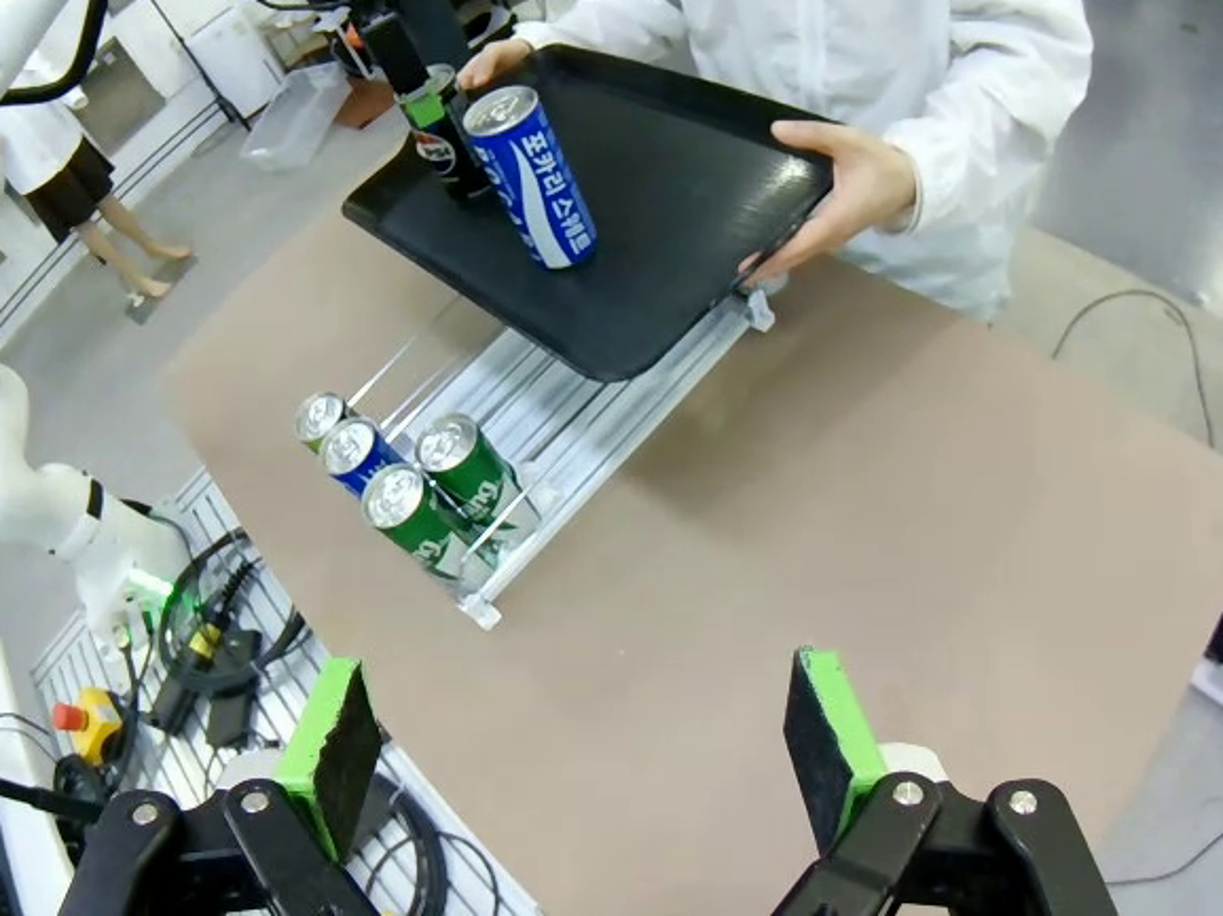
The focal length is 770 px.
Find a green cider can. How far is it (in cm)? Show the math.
Pixel: (458, 455)
Endpoints: (455, 502), (502, 460)
Apparent size = sqrt((502 - 455)**2 + (502 - 460)**2) = 63 px
True size ~ 4.7 cm
Depth = focal length * true size / apparent size = 770 * 4.7 / 63 = 57.4 cm
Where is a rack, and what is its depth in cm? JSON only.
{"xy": [566, 428], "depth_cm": 69.5}
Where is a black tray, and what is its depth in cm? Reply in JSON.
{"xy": [688, 185], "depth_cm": 57.9}
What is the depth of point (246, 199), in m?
3.22
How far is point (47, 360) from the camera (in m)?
3.23
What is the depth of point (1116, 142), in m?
1.84
